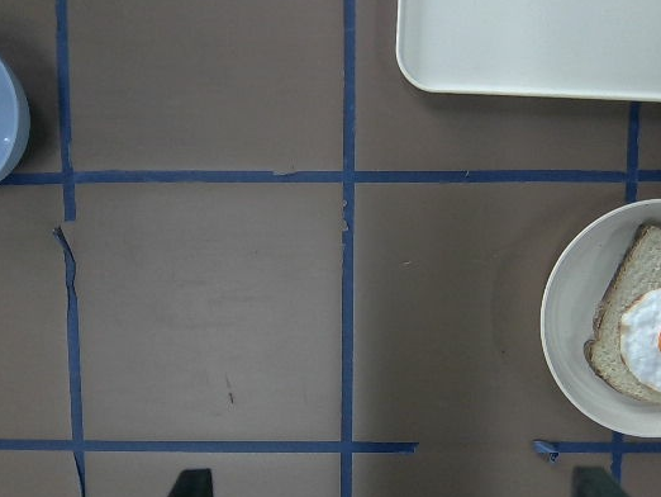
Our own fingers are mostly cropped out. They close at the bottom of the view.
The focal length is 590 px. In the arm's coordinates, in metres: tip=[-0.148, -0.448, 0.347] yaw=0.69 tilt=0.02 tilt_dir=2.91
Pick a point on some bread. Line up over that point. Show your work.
Bread: at (657, 260)
Going straight down, the gripper lands at: (361, 302)
Offset right in the picture ≈ 0.245 m
Offset up in the picture ≈ 0.035 m
Picture right, in the arm's axes = (cos(yaw), sin(yaw)) = (cos(0.69), sin(0.69)) = (0.771, 0.637)
Picture up, in the arm's axes = (-sin(yaw), cos(yaw)) = (-0.637, 0.771)
Move = offset right × picture right + offset up × picture up = 0.245 × (0.771, 0.637) + 0.035 × (-0.637, 0.771) = (0.167, 0.183) m
New position = tip + move = (-0.148, -0.448) + (0.167, 0.183) = (0.019, -0.265) m
Length of the move = √(0.167² + 0.183²) = 0.248 m
Already lined up (within 0.02 m)? 0.248 ≥ 0.02, so no
